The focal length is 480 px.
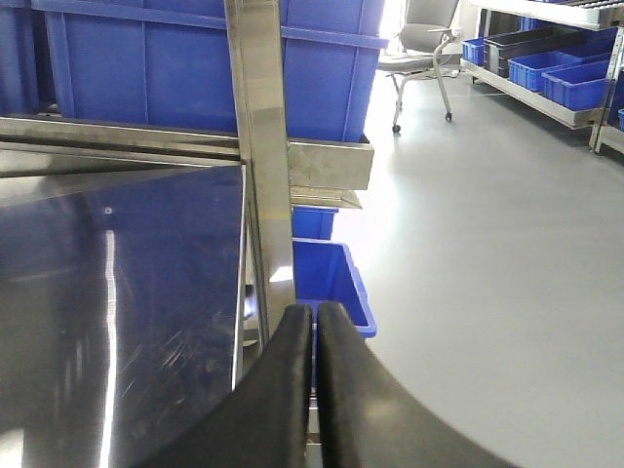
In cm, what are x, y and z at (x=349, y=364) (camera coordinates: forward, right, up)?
(8.7, 0.7, -2.6)

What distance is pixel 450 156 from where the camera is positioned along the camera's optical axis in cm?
280.6

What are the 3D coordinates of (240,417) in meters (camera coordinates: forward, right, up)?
(0.070, -0.010, -0.029)

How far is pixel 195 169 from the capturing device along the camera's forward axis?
638mm

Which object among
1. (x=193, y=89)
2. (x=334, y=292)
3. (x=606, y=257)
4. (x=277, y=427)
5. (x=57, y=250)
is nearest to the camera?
(x=277, y=427)

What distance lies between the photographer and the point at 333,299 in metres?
1.243

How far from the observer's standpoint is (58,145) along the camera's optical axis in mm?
662

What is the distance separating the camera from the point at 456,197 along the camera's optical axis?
2.319 metres

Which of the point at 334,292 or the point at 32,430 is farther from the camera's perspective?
the point at 334,292

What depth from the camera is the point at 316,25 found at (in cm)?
66.1

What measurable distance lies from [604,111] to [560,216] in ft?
3.332

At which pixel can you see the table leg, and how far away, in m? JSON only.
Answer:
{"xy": [261, 146], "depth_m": 0.633}

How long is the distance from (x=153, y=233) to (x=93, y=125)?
0.880 ft

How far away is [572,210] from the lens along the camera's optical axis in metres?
2.162

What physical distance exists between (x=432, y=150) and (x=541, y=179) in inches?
25.75

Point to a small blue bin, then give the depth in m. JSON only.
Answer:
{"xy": [336, 283], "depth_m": 1.228}

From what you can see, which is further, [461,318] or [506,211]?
[506,211]

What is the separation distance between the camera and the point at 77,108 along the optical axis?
689 millimetres

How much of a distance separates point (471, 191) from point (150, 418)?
228.2 cm
